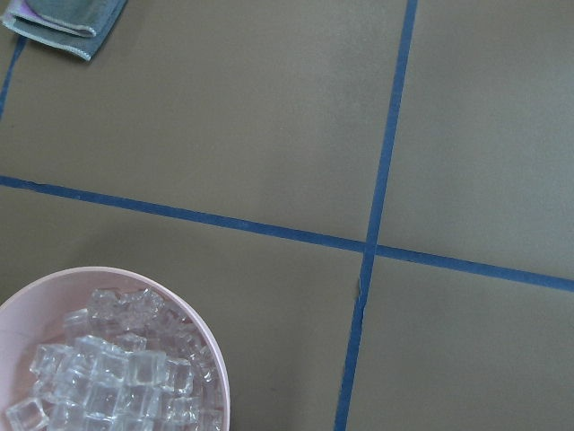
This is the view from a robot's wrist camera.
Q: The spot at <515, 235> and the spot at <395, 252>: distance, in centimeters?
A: Around 10.7 centimeters.
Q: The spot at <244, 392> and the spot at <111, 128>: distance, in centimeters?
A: Around 28.8 centimeters.
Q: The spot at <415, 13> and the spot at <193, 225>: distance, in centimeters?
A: Around 30.6 centimeters.
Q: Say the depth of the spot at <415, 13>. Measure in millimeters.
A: Around 416 millimeters.
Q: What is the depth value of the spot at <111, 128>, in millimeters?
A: Around 423 millimeters.
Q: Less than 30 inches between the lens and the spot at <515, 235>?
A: Yes.
